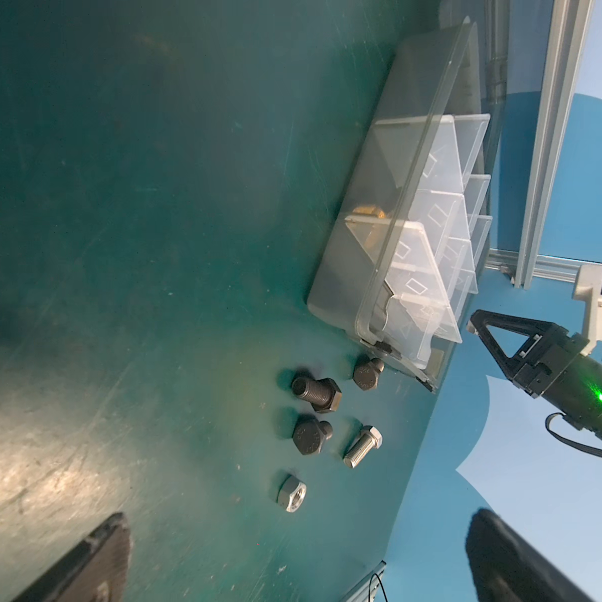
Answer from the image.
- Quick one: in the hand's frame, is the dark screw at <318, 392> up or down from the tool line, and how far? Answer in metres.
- down by 0.072 metres
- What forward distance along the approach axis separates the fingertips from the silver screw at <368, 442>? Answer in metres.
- 0.207 metres
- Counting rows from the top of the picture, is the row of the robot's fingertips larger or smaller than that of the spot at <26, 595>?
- smaller
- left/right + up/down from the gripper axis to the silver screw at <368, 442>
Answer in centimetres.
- right by 7.3 centimetres; down by 19.7 centimetres
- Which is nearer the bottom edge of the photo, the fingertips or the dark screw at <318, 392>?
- the fingertips
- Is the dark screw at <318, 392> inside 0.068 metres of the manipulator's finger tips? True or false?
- false
